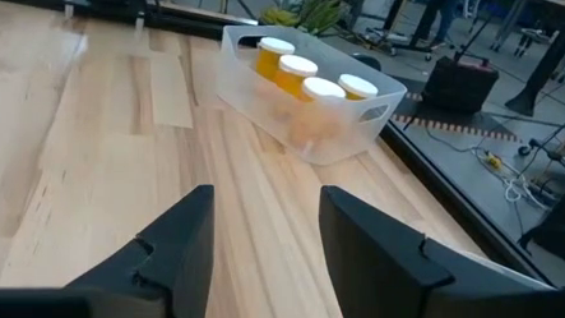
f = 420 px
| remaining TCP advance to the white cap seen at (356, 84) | 14.3 in. |
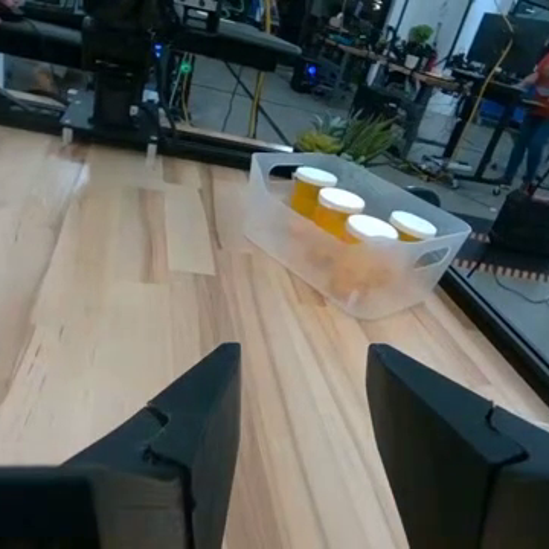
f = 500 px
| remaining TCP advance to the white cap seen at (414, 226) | 14.1 in. |
